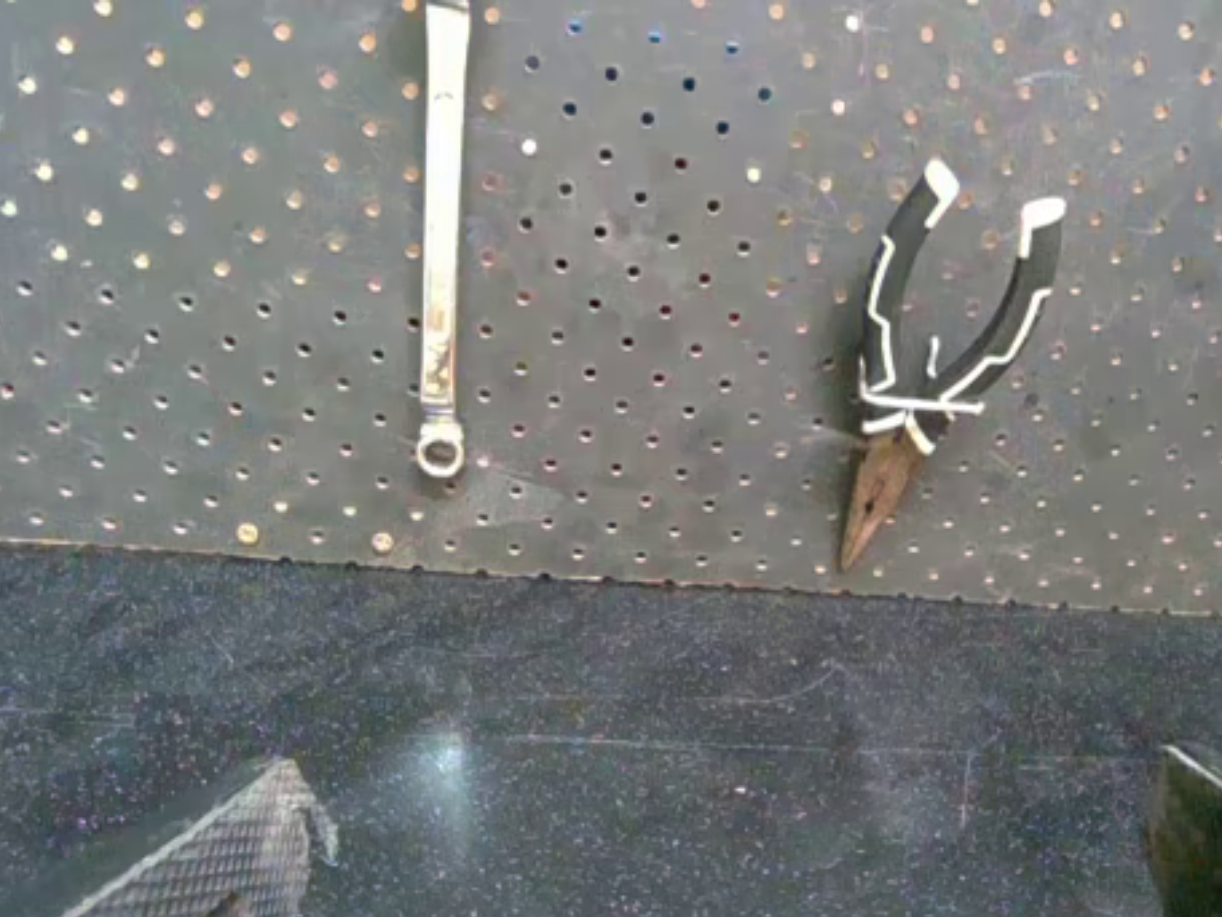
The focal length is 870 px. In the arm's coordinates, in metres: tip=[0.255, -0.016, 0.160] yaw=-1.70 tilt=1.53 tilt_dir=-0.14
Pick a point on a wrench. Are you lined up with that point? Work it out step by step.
Wrench: at (440, 242)
Spot straight below the gripper: below the picture
Offset right in the picture ≈ -0.104 m
Offset up in the picture ≈ 0.228 m
Picture right, in the arm's axes = (cos(yaw), sin(yaw)) = (cos(-1.70), sin(-1.70)) = (-0.129, -0.992)
Picture up, in the arm's axes = (-sin(yaw), cos(yaw)) = (0.992, -0.129)
Move = offset right * picture right + offset up * picture up = -0.104 * (-0.129, -0.992) + 0.228 * (0.992, -0.129) = (0.240, 0.074) m
Goal = tip + move = (0.255, -0.016) + (0.240, 0.074) = (0.495, 0.058) m
Distance to move = sqrt(0.240^2 + 0.074^2) = 0.251 m
Lined up (within 0.02 m)? 0.251 >= 0.02, so no
